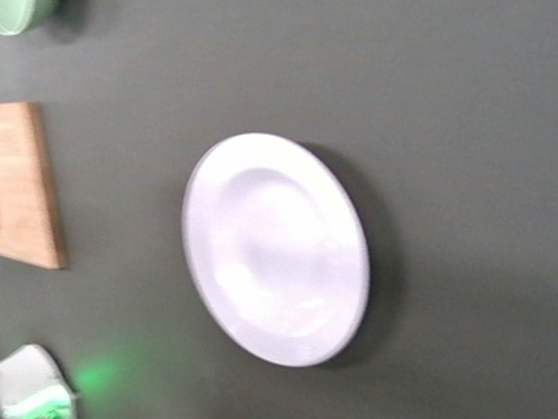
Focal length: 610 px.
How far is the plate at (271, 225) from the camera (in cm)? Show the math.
Physical size ~ 21.7 cm
Opposite edges: (222, 143), (330, 358)
Apparent size = sqrt((330 - 222)**2 + (358 - 143)**2) = 241 px
Distance from the camera = focal length * physical size / apparent size = 610 * 21.7 / 241 = 54.9 cm
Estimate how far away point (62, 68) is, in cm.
76.2
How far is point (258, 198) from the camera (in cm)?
57.5
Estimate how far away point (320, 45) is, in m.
0.50
